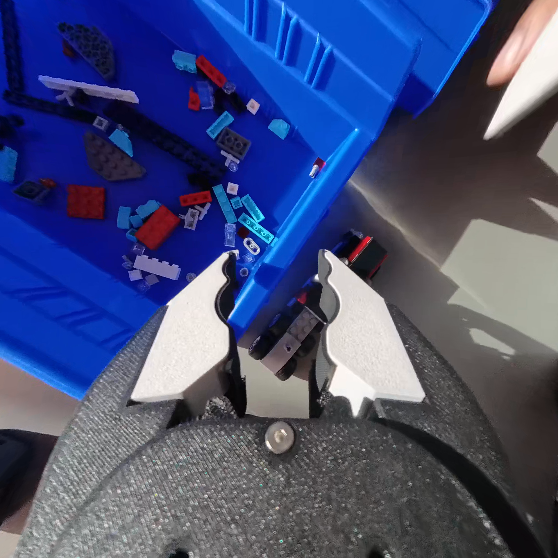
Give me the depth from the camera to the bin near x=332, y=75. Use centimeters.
14 cm

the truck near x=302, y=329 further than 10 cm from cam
Yep

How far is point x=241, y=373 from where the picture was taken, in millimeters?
204 mm

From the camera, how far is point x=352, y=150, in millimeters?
160 mm

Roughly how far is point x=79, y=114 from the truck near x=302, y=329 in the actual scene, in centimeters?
24 cm

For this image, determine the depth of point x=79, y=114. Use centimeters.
18 cm

